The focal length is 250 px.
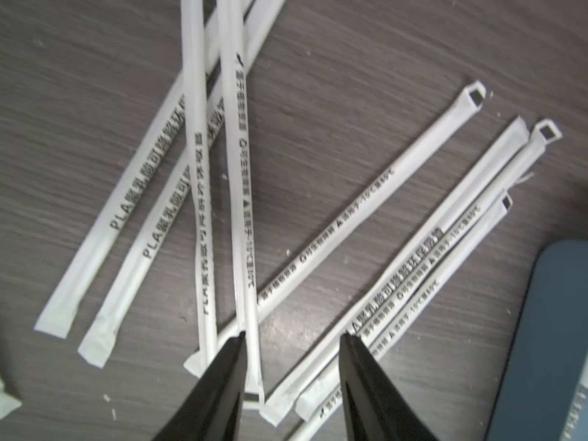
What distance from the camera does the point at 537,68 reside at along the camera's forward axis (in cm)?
15.4

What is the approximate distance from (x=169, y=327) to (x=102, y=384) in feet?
0.160

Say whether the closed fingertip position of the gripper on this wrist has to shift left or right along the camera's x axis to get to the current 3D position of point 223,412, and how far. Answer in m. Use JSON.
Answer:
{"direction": "left", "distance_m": 0.018}

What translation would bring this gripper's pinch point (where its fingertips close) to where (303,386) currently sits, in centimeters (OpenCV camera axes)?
(0.8, 5.0, 6.2)

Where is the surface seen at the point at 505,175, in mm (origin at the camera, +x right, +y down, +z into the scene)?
(133, -27, 157)

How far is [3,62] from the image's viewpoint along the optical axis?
0.368 ft

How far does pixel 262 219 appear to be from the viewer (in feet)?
0.467

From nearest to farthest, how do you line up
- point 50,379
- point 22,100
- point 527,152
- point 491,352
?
point 22,100
point 50,379
point 527,152
point 491,352

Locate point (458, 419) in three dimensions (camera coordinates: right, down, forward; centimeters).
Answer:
(11.9, 13.4, 18.5)

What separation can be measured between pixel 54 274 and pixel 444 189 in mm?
228

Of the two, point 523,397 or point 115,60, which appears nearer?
point 115,60

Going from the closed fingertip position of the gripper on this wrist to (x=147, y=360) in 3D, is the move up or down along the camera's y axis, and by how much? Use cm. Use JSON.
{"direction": "down", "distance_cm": 2.9}

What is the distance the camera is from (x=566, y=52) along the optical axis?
0.510 feet

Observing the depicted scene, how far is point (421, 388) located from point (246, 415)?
12.0 centimetres

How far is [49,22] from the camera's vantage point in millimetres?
113

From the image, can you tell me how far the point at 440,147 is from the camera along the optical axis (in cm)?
15.2

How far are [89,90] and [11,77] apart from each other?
0.115 ft

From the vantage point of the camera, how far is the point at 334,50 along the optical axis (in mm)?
134

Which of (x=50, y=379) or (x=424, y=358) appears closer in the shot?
(x=50, y=379)

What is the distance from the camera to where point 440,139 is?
0.488 ft

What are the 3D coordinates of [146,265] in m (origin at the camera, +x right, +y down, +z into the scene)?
(-0.081, 0.023, 0.134)

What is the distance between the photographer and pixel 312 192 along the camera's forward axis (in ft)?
0.473

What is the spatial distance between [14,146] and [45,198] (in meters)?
0.027

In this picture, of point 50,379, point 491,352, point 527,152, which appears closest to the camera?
point 50,379

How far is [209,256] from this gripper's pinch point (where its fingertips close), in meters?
0.062

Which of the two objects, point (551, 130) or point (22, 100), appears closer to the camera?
point (22, 100)

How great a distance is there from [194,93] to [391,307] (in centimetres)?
16.0
